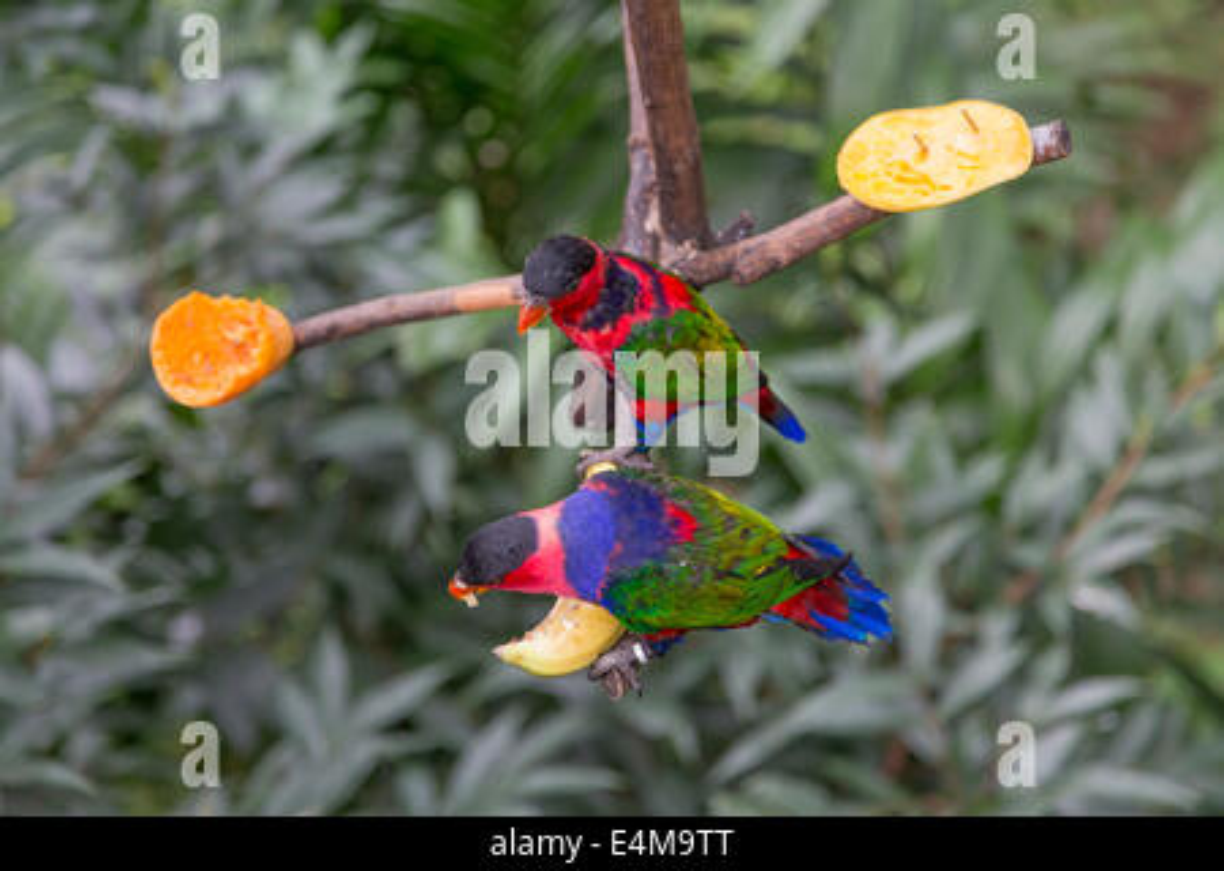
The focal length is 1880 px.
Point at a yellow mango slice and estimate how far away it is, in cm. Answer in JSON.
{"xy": [934, 156], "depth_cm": 116.1}
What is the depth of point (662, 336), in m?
1.258
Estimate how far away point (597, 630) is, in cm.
124.3
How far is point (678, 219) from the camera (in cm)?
131.4
